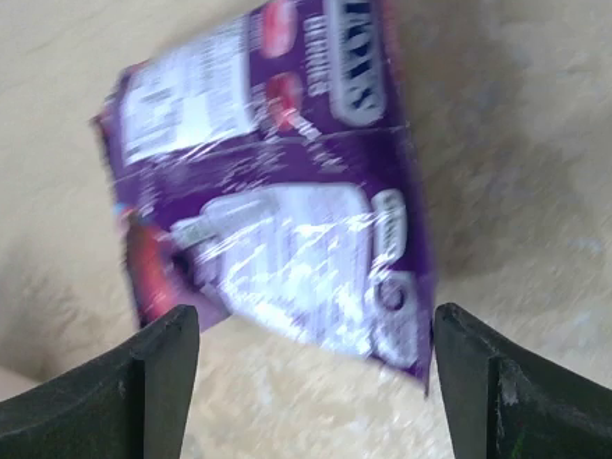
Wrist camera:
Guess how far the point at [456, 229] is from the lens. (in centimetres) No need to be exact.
19 cm
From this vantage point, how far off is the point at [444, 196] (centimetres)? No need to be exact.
19 cm
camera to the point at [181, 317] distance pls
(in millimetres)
132 mm
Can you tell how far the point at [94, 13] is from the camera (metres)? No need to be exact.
0.27 m
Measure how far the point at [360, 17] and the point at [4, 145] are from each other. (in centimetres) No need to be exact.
27 cm
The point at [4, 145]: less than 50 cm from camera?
yes
